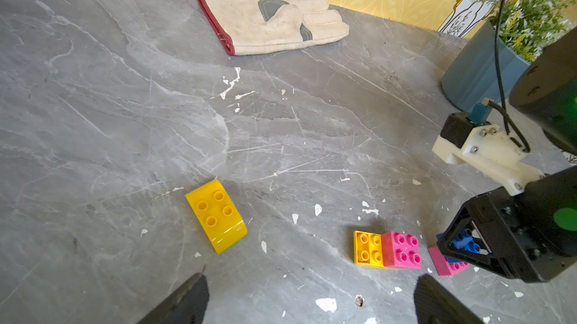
The axial distance from the jaws to the yellow oblong studded plastic brick at (220, 219) is 9 centimetres.
The axial distance from the jaws to the pink brick at (399, 244) is 10 centimetres.
The lateral move that lines the hand up with the yellow oblong studded plastic brick at (220, 219) is 8 centimetres left.
